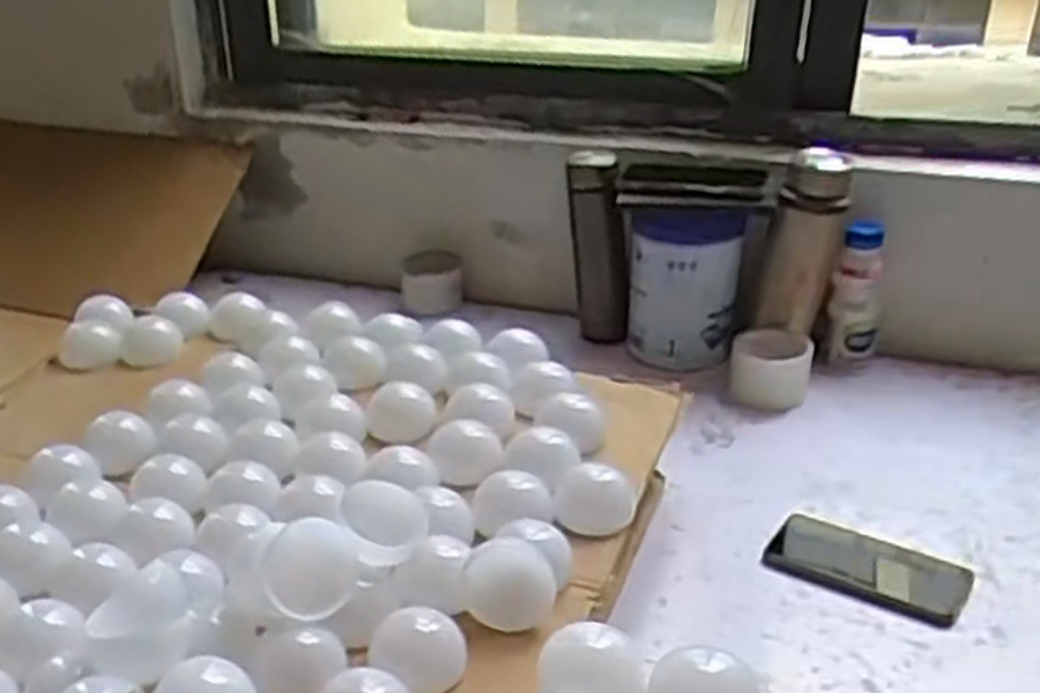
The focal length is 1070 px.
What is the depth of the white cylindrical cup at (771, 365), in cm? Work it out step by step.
Opposite edges: (729, 366), (812, 366)
Real size ~ 9.4 cm
Size in the image = 812 - 729 = 83 px
Distance from the camera = focal length * real size / size in the image = 1070 * 9.4 / 83 = 121.2 cm
